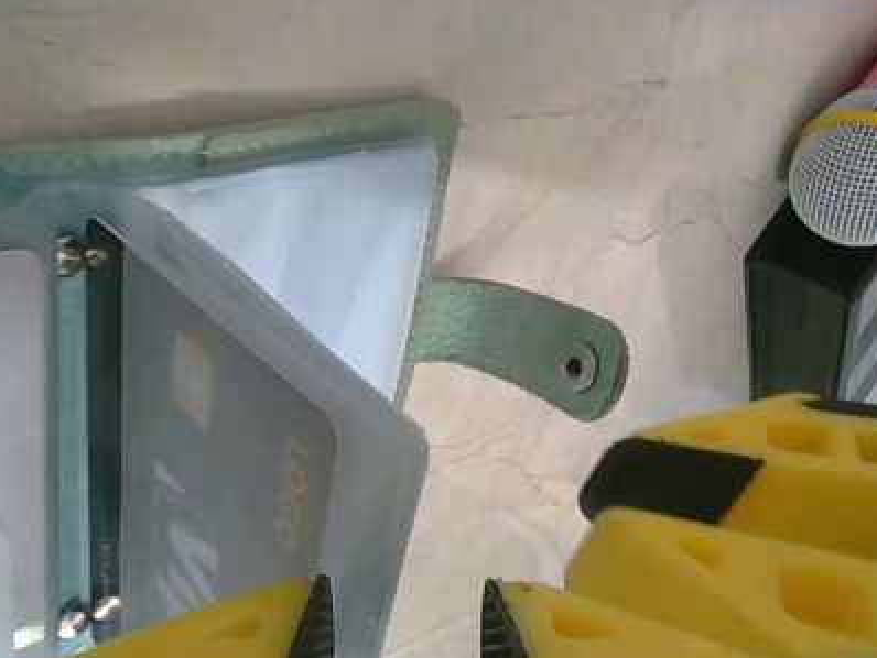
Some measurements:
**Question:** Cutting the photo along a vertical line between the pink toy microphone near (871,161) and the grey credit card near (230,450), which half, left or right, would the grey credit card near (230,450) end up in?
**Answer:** left

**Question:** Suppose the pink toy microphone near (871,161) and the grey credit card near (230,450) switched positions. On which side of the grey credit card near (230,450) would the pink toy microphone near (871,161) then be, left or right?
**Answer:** left

